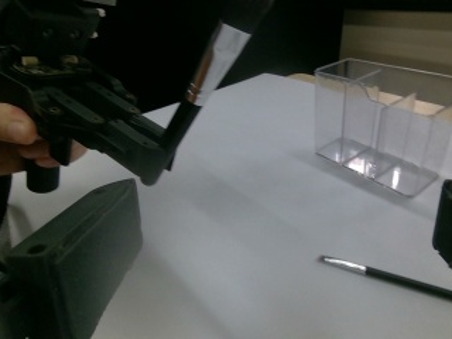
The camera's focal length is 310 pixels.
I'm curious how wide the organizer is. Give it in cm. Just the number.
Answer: 13.2
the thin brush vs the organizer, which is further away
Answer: organizer
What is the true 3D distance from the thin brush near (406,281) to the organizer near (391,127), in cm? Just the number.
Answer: 13.0
